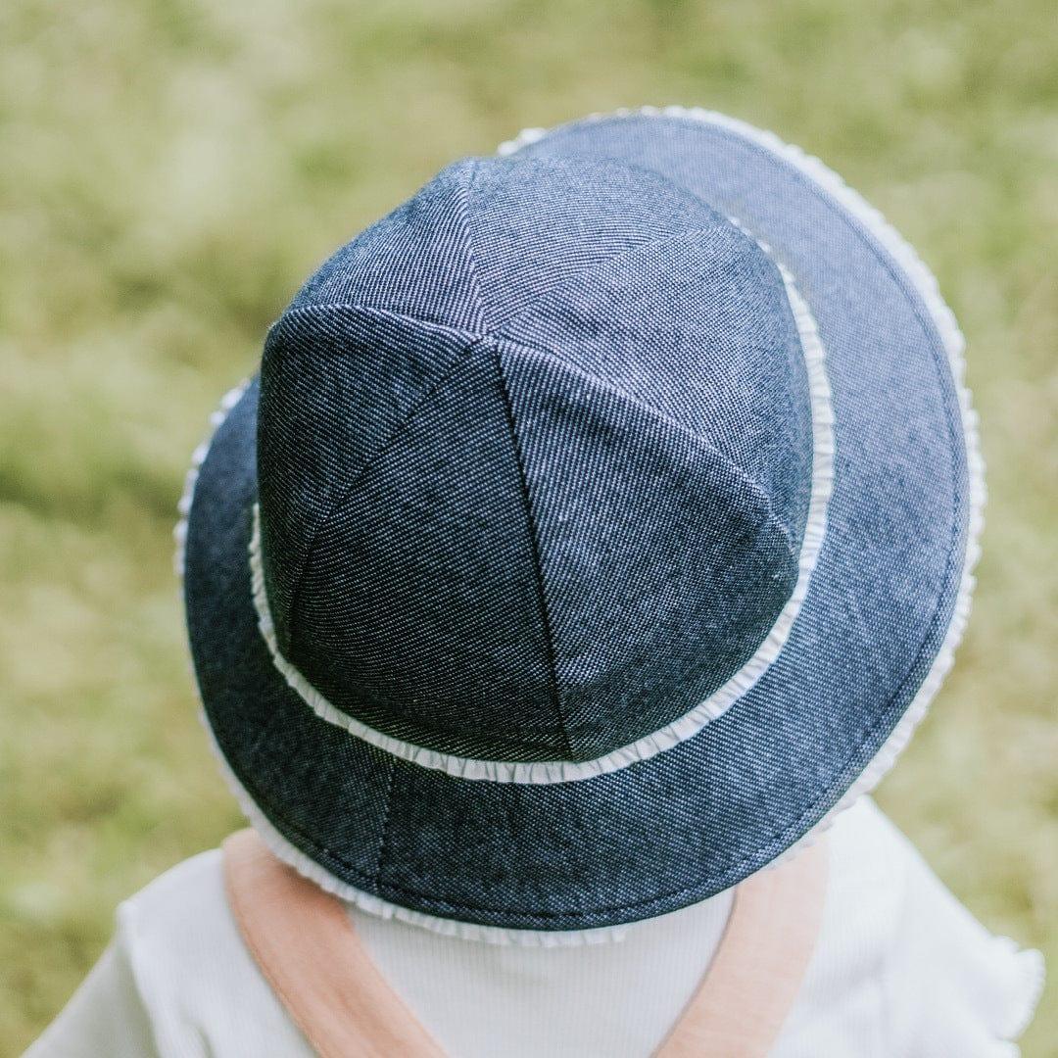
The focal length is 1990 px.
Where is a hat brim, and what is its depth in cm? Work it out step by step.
Location: (750, 745)
Opposite edges: (338, 890), (953, 332)
Size in pixels = √((953 - 338)² + (890 - 332)²) = 830 px
Physical size ≈ 25.9 cm
Depth = focal length × physical size / size in pixels = 1990 × 25.9 / 830 = 62.1 cm
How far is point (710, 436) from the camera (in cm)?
53.3
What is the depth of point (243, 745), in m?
0.636
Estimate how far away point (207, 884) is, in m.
0.674
